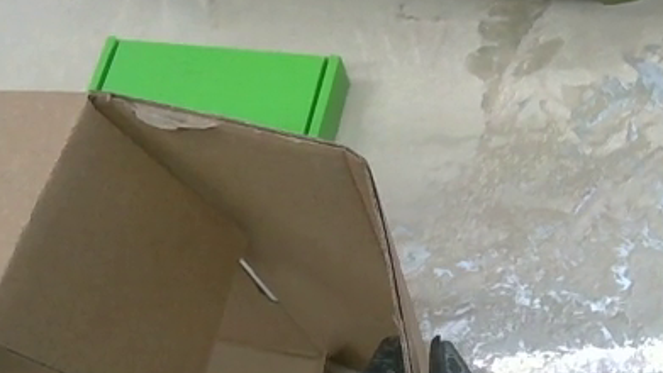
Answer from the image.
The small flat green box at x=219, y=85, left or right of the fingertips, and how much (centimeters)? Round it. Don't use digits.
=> left ten centimetres
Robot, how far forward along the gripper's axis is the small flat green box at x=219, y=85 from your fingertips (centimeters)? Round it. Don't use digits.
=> twenty centimetres
